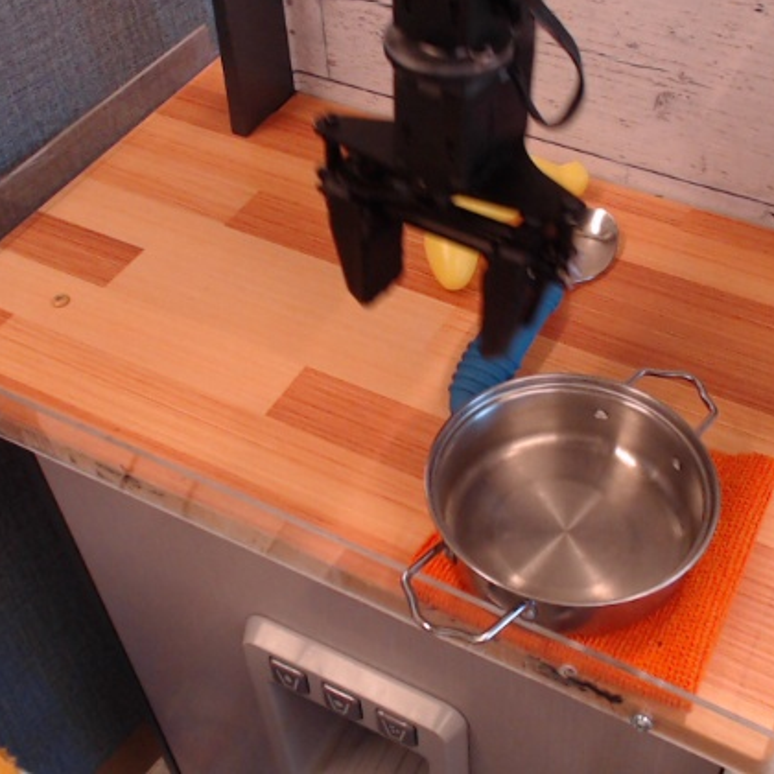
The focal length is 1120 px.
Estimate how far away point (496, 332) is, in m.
0.387
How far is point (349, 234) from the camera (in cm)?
39.5
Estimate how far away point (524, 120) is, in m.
0.380
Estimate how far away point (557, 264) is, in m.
0.366
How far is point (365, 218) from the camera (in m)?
0.391
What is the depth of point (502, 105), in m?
0.360
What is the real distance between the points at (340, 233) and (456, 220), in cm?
4.6
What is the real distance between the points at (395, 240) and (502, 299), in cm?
6.2
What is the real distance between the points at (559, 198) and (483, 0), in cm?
6.8
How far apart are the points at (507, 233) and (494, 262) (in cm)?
1.2
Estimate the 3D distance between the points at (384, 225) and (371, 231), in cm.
1.1
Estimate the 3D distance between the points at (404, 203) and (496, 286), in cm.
4.5
